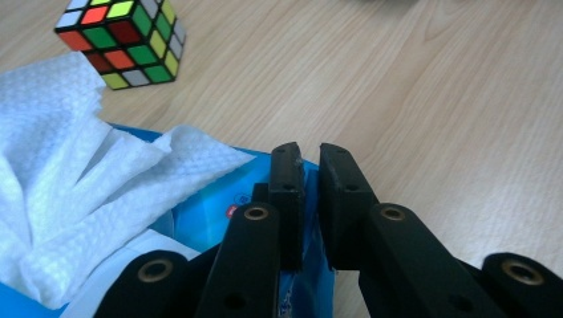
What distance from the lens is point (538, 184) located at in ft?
0.46

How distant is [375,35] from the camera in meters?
0.21

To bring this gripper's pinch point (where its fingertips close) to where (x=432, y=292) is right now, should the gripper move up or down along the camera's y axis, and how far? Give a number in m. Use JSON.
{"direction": "down", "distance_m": 0.016}

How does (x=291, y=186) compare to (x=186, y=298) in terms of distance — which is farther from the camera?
(x=291, y=186)

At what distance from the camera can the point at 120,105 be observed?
0.22 m

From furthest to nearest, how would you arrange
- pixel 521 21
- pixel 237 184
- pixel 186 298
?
pixel 521 21
pixel 237 184
pixel 186 298

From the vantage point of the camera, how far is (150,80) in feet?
0.72

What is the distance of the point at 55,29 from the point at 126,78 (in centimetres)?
5.0

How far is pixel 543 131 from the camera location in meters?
0.15

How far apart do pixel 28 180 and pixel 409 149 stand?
202mm

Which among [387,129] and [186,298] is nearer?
[186,298]

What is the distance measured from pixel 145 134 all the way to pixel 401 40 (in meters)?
0.19

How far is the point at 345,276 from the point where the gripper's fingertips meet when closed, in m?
0.06

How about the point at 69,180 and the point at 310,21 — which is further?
the point at 310,21

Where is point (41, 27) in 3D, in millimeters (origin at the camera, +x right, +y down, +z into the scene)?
(-249, -138, 298)

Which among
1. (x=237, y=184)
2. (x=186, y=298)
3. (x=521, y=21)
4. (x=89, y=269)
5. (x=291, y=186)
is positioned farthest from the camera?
(x=521, y=21)

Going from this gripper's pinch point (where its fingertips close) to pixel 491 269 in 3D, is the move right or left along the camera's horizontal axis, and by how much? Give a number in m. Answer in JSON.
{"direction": "right", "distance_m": 0.032}

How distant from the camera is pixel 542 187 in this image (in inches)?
5.49

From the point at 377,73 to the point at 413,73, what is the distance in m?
0.02

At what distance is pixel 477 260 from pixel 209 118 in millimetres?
172

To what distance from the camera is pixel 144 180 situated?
5.95 inches

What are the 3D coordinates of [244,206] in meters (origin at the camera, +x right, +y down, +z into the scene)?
(-0.009, 0.013, 0.077)

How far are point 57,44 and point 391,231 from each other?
0.35 m

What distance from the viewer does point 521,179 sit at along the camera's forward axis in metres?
0.14

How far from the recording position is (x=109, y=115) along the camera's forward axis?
21.8cm

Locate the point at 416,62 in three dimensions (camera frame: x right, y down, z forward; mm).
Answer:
(90, -64, 190)

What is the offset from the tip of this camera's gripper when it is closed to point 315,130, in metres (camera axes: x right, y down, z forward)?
(0.011, -0.024, 0.066)
